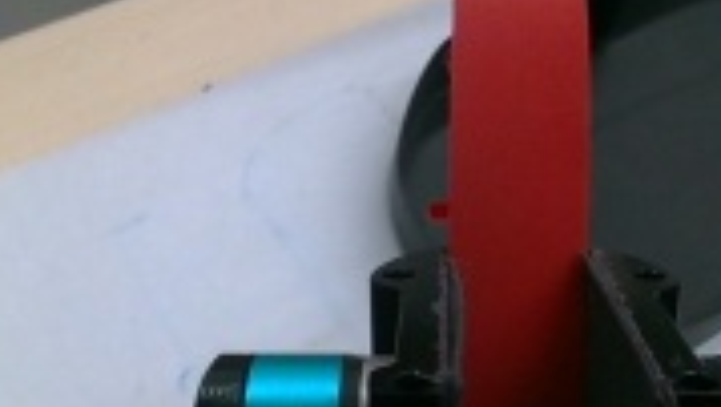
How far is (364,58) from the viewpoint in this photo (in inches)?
15.40

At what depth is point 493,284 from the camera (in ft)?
0.321

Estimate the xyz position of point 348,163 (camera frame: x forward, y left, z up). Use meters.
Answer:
(0.356, 0.004, 0.016)

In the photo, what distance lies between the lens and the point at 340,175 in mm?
352

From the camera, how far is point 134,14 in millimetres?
429

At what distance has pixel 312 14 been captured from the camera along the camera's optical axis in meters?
0.433

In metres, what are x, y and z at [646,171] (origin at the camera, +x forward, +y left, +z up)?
(0.355, -0.118, 0.013)

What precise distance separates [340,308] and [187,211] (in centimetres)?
7.2

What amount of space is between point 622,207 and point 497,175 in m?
0.262

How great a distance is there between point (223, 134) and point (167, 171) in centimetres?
2.8

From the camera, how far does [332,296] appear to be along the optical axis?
1.049ft

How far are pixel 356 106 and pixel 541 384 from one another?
28.1 cm

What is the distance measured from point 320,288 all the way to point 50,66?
0.575 ft

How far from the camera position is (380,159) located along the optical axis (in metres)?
0.358

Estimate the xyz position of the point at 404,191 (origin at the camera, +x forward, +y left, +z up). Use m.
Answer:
(0.326, -0.017, 0.004)

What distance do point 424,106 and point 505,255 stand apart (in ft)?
0.848

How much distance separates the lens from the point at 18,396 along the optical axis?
0.967 ft

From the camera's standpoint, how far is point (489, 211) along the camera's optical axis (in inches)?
3.84
